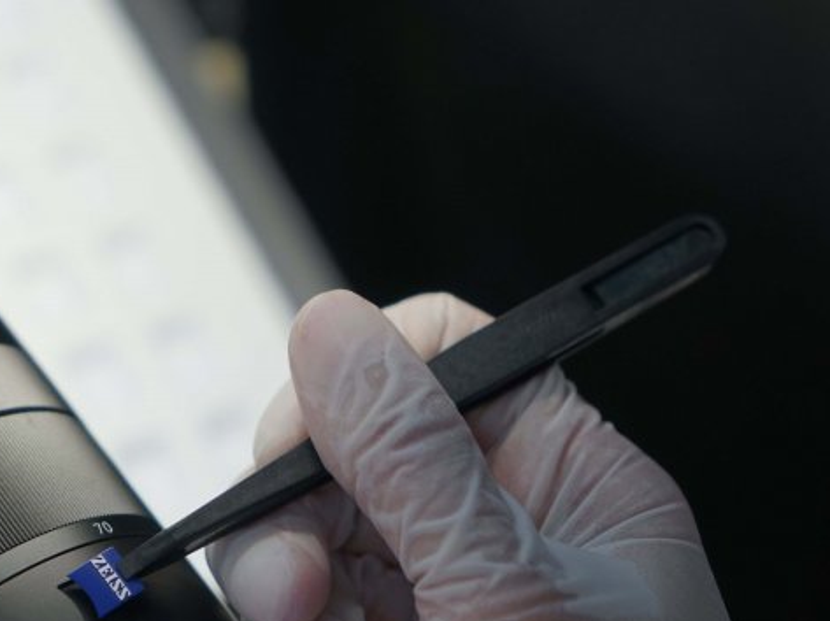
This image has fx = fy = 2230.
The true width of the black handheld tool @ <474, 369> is 11 millimeters.
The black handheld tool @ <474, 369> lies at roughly 392 millimeters from the camera.
